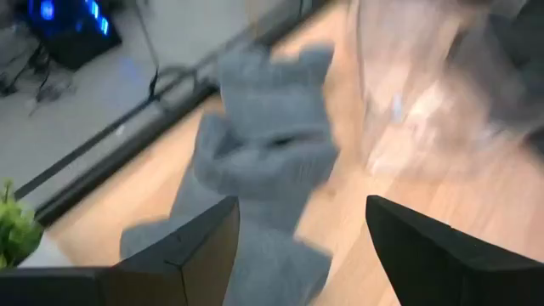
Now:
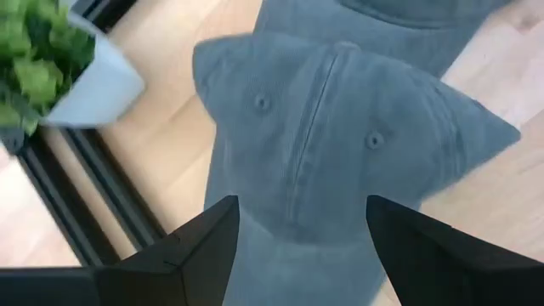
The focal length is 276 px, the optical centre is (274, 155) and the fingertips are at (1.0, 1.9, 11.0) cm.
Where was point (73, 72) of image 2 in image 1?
[16, 259]
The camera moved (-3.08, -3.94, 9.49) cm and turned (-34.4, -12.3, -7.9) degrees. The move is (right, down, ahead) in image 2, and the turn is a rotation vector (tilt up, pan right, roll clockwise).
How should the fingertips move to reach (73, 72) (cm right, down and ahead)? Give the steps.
Match in image 1: (16, 259)
Lens distortion: small
Corrected for the turn = (16, 259) rotated by (34.4, 12.3, 7.9) degrees = (111, 57)
Parallax in x = 111 - 73 = 38 px
Pixels from centre = 111 - 274 = -163 px
Depth = (focal length × move right - pixels from centre × move ahead) / parallax = (276 × (-3.08) - (-163) × 9.49) / 38 = (-850.08 - (-1546.87)) / 38 = 696.79 / 38 = 18.3 cm
Right of the camera ≈ -13.5 cm
Down from the camera ≈ -5.6 cm
Offset = (right, down, depth) - fingertips = (-13.5, -5.6, 18.3) - (1.0, 1.9, 11.0) = (-14.5, -7.5, 7.3) cm
Between the fingers? no
